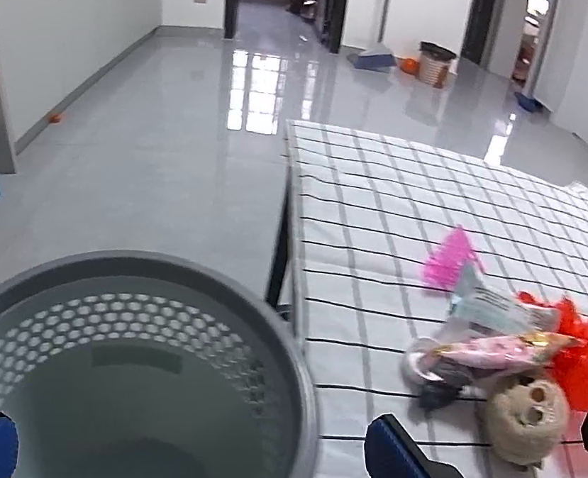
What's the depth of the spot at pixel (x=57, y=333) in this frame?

31.8 centimetres

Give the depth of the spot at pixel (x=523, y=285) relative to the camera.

43.6 centimetres

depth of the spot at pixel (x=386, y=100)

234.2 centimetres

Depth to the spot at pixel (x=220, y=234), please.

112.1 centimetres

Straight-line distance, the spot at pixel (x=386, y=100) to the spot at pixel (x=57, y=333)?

231.9 centimetres

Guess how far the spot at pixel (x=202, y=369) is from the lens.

36.6 centimetres

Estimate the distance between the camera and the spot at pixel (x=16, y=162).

118.1 centimetres

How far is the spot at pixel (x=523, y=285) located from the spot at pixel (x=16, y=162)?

138.9 centimetres

